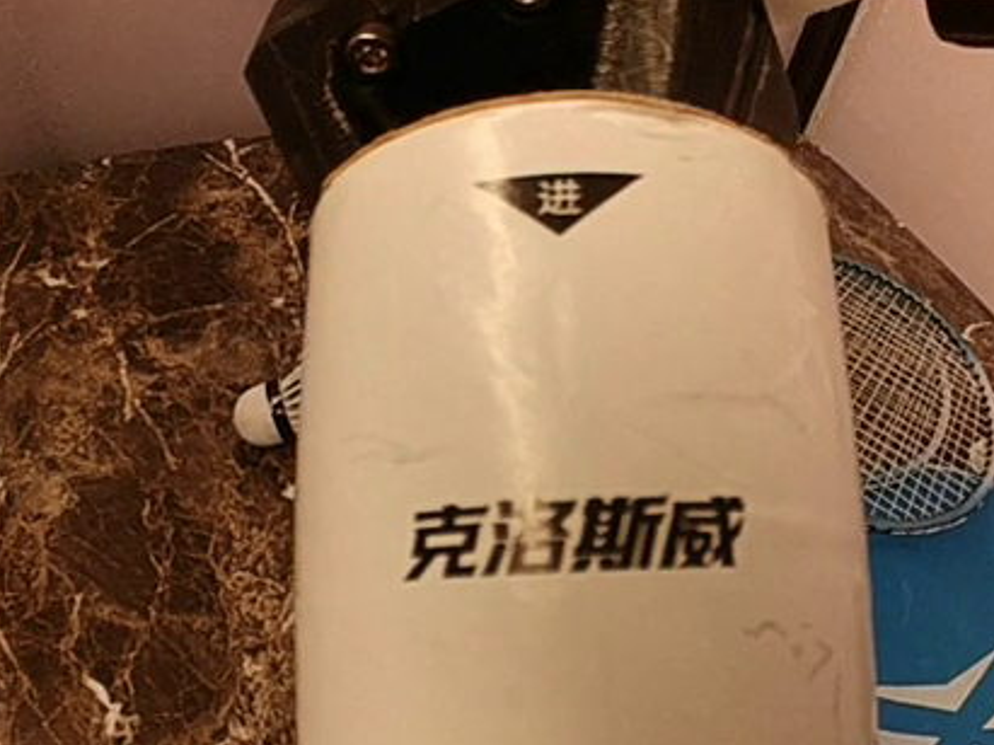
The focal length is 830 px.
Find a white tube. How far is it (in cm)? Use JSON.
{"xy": [588, 736], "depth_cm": 6.0}
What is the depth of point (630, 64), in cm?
7.5
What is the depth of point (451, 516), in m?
0.063
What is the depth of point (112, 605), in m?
0.271
